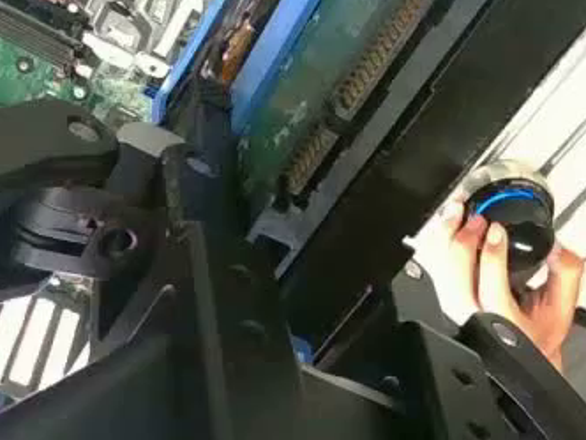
Input: What's the distance to the spot at (300, 269) from the camera position? (in inches) A rough figure will do.
Output: 4 inches.
Input: Which one is deeper in the image, the spot at (408, 209) or the spot at (216, 437)?
Output: The spot at (408, 209).
Input: distance from camera to the spot at (57, 324)? (in inches) A rough figure will do.
Output: 21 inches.
Input: the depth at the spot at (85, 126)? (in inches) A rough figure will do.
Output: 4 inches.
Input: depth check: the spot at (256, 158) vs the spot at (549, 20), which is farther
Output: The spot at (256, 158).
